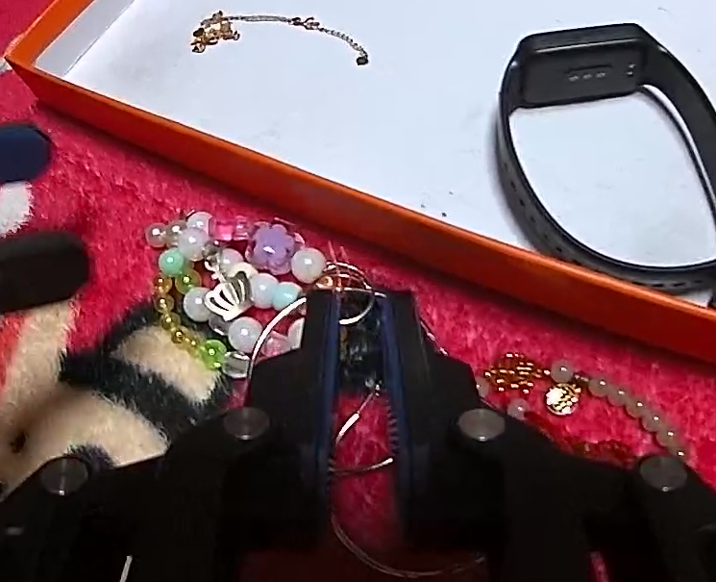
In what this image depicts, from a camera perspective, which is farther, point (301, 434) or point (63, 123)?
point (63, 123)

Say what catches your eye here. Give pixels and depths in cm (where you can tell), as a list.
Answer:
- gold chain (215, 33)
- black fitness band (629, 149)
- orange tray (360, 221): 15.1 cm

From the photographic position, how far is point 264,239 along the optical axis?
0.164 metres

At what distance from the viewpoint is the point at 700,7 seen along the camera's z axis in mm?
175

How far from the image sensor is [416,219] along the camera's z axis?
5.21 inches

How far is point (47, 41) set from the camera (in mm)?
216

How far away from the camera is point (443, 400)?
95 mm

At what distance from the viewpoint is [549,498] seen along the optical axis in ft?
0.239

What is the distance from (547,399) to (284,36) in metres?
0.162

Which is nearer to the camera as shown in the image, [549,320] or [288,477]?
[288,477]

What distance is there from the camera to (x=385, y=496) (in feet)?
0.448

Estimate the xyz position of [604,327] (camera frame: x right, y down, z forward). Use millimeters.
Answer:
(63, 12, 144)

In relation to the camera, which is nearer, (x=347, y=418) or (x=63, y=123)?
(x=347, y=418)

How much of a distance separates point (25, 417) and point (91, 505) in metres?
0.116

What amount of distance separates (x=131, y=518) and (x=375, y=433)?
0.080 meters

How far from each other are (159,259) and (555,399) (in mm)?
123

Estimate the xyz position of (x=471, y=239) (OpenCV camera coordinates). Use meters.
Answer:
(0.025, -0.011, 0.127)

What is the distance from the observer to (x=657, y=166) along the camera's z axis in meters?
0.155
